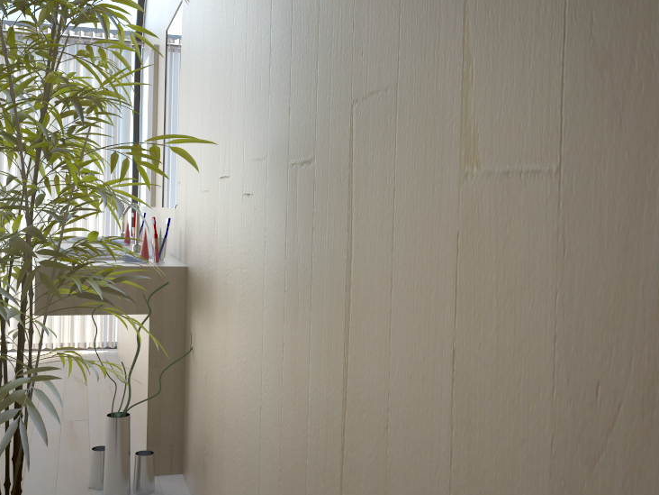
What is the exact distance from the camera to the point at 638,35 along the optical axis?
576 mm

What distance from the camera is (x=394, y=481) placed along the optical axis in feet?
3.32

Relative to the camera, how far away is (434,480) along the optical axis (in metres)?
0.90

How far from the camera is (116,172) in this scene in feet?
17.1

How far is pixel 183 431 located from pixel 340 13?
83.0 inches

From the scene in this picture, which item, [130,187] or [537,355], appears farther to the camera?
[130,187]

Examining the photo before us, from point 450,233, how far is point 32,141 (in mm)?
1165

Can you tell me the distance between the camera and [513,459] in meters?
0.74

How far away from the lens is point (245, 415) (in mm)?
1903

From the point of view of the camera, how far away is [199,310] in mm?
2643

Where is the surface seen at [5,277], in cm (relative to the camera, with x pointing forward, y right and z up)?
(196, -80, -7)

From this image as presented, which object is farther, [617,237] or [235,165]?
[235,165]

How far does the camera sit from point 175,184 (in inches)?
134

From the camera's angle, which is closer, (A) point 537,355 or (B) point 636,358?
(B) point 636,358

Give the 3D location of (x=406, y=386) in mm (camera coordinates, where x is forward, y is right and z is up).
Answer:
(979, 94, -169)

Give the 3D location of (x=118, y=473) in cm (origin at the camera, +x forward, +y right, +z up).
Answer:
(267, -70, -75)

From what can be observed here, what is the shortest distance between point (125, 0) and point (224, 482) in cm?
126

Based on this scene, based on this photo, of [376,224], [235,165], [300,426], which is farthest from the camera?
[235,165]

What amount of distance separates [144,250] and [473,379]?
2.45 m

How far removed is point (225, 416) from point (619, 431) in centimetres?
166

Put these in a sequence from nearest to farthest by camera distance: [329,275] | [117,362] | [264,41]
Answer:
[329,275] → [264,41] → [117,362]

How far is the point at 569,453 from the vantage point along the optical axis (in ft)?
2.16

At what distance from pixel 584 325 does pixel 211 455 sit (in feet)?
6.23
